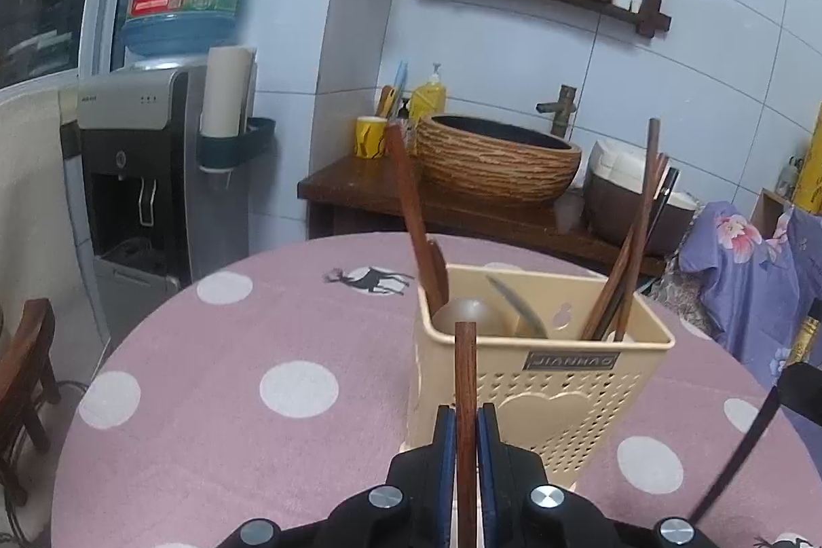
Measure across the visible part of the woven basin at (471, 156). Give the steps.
Real size ≈ 34.2 cm
Opposite edges: (416, 142), (572, 179)
Apparent size = √((572 − 416)² + (179 − 142)²) = 160 px
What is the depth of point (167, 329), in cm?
35.2
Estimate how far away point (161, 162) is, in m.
0.563
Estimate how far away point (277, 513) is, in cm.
23.5
